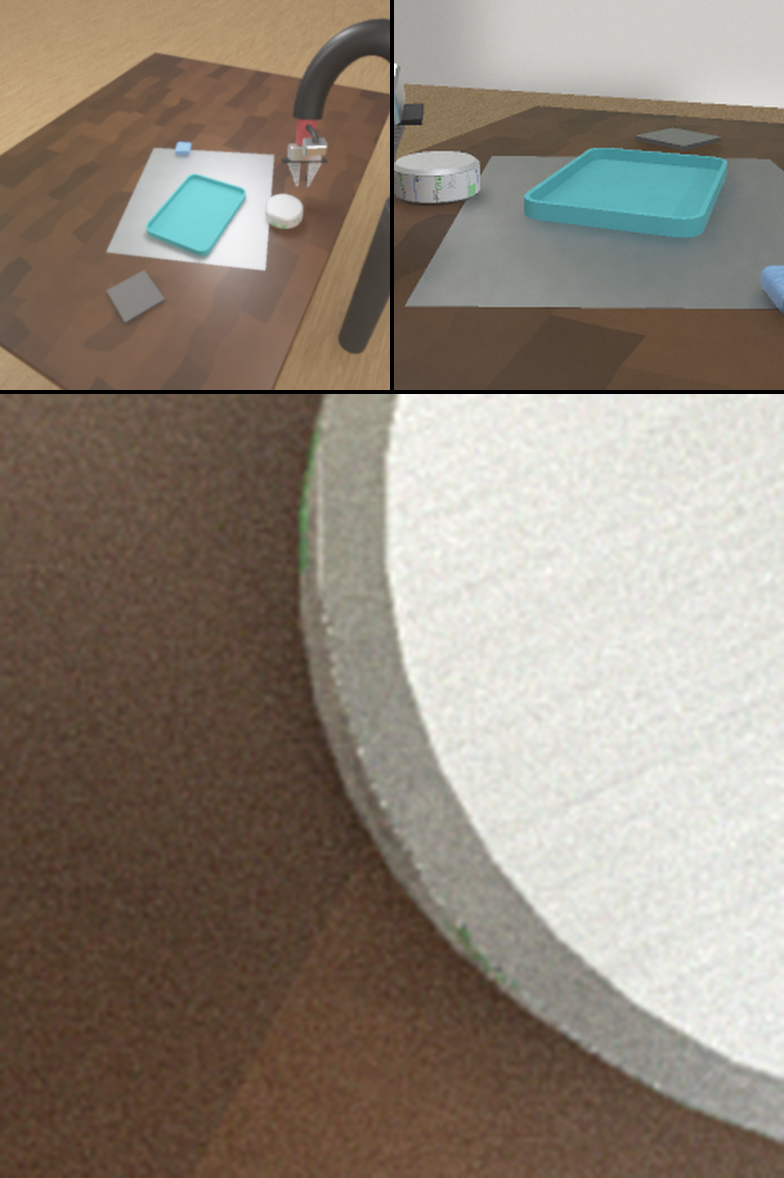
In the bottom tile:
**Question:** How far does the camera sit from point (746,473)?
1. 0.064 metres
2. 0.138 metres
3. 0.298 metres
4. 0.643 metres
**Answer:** 2

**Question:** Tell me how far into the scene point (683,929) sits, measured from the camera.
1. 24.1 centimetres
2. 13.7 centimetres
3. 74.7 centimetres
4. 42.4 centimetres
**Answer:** 2

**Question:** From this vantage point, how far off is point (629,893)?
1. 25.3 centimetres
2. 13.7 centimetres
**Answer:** 2

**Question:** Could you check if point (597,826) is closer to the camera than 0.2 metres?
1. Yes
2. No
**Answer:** 1

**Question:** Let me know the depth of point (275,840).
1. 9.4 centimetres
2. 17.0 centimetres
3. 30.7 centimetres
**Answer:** 2

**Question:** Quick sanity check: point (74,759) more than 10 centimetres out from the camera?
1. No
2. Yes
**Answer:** 2

